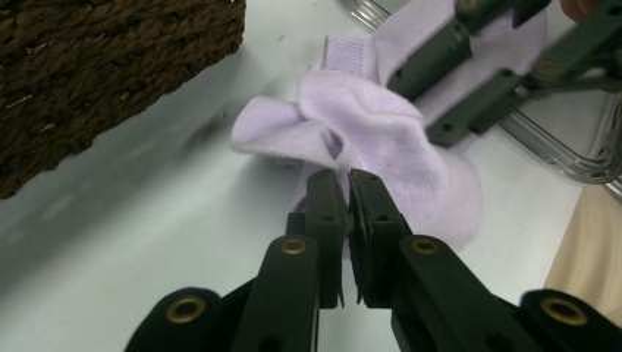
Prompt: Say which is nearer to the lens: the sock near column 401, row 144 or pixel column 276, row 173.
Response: The sock near column 401, row 144

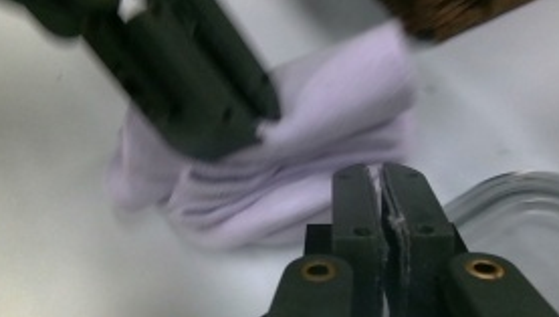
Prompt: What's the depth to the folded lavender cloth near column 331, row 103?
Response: 4.1 in

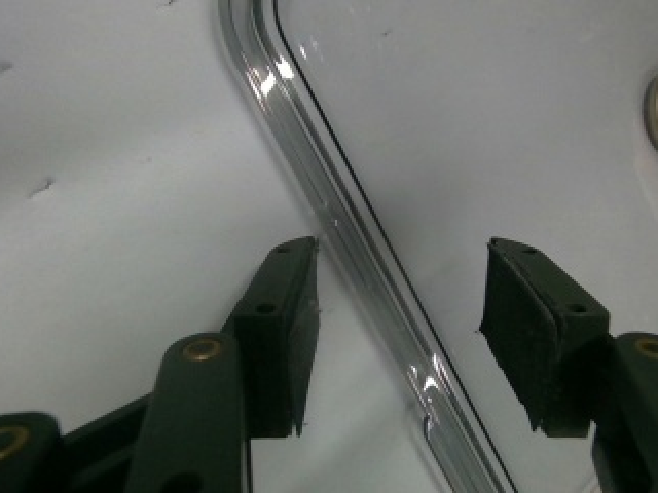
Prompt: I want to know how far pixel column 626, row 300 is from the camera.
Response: 6.0 in

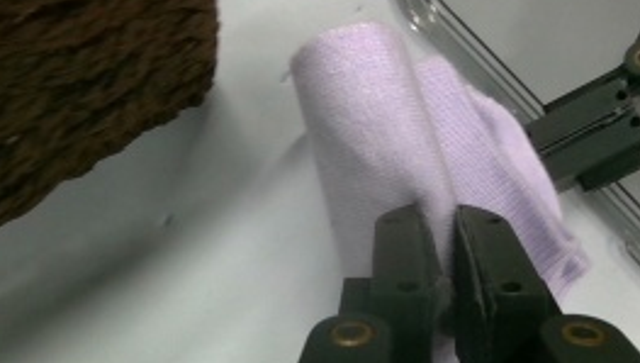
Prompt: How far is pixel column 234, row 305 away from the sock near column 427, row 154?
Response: 2.8 in

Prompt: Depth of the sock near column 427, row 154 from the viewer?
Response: 3.7 in

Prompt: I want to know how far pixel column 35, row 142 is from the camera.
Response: 4.6 in

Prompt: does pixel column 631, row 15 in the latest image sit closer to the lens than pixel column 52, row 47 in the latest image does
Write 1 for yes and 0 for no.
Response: 0

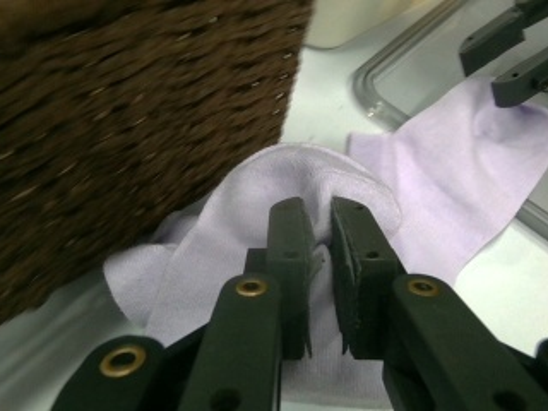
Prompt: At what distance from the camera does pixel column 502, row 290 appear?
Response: 7.3 in

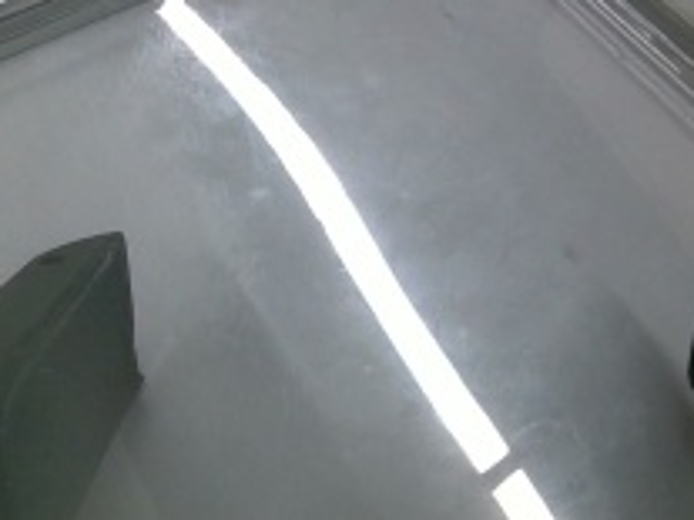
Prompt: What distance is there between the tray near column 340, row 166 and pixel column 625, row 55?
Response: 2.3 in

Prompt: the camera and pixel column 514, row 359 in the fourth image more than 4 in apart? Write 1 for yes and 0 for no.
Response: 0

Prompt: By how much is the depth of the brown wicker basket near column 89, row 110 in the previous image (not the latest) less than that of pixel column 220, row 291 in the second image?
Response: 1.3 in

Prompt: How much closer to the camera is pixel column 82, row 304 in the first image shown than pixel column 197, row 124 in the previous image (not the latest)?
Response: 1.6 in

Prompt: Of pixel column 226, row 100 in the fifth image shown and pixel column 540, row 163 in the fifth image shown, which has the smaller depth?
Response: Pixel column 226, row 100 in the fifth image shown

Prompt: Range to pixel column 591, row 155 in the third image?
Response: 5.8 in

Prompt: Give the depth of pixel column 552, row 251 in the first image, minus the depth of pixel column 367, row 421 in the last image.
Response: 2.1 in

